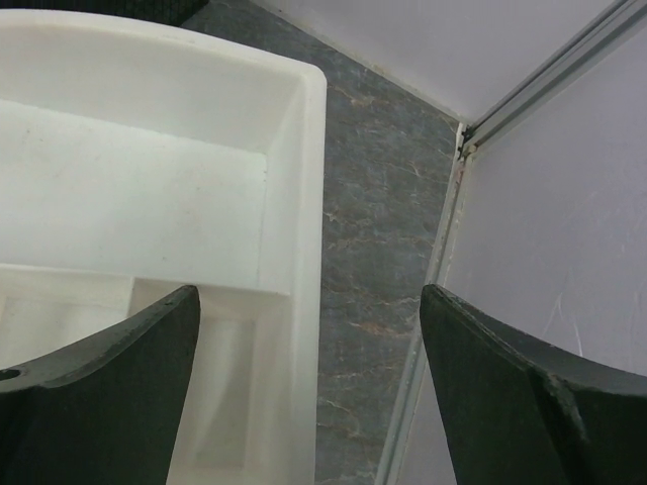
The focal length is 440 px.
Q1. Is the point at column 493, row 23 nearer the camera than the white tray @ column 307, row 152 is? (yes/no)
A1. no

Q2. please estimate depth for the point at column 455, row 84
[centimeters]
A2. 57.4 cm

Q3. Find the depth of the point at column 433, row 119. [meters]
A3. 0.574 m

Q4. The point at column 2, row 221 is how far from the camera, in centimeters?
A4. 17.3 cm

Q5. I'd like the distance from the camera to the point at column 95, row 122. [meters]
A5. 0.200 m

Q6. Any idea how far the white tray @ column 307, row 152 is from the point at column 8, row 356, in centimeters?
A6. 13.1 cm

